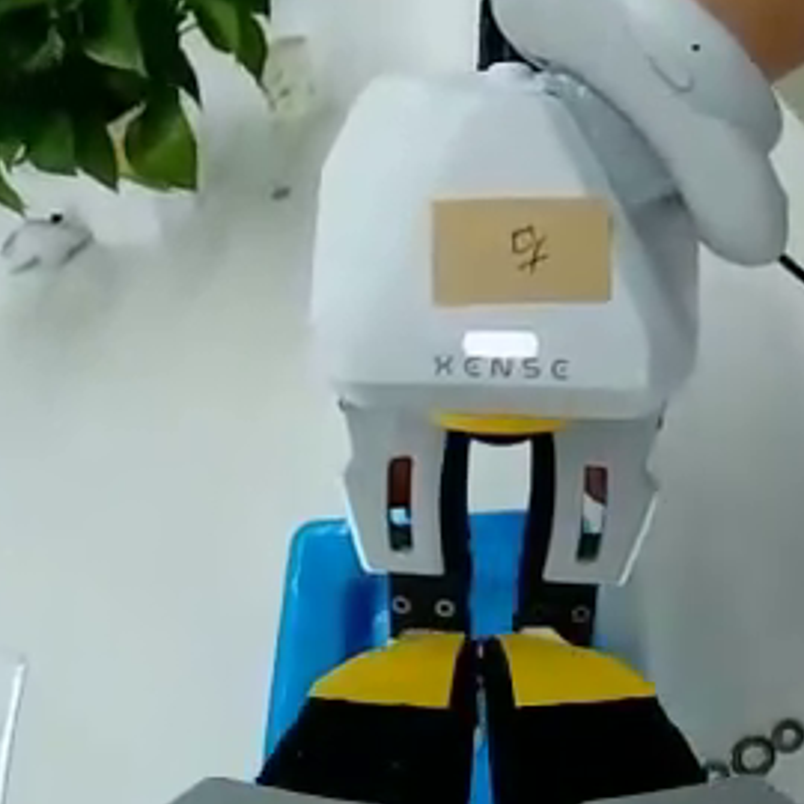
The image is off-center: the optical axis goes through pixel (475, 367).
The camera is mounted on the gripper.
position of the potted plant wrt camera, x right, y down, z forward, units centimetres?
-28.6, -19.1, 34.5
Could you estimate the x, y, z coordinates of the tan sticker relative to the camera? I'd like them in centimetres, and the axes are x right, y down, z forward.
0.4, -1.5, 9.0
